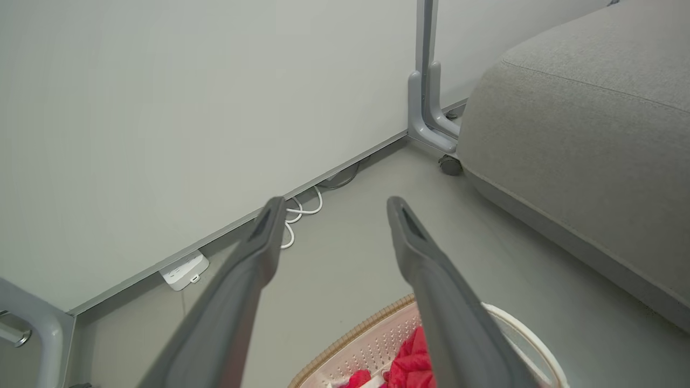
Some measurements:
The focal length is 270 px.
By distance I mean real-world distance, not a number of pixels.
* **measured distance point (452, 165) to point (226, 27):** 24 inches.
* **measured distance point (484, 286) to point (180, 150):** 24 inches.
* **measured distance point (597, 173) to point (112, 175):** 29 inches.
* **farther item, point (597, 173) vs point (452, 165):** Point (452, 165).
* **farther target (point (312, 216), point (112, 175)):** Point (312, 216).
* **point (226, 27) or point (484, 286) in front:** Point (226, 27).
* **camera range to point (180, 150):** 19 inches.
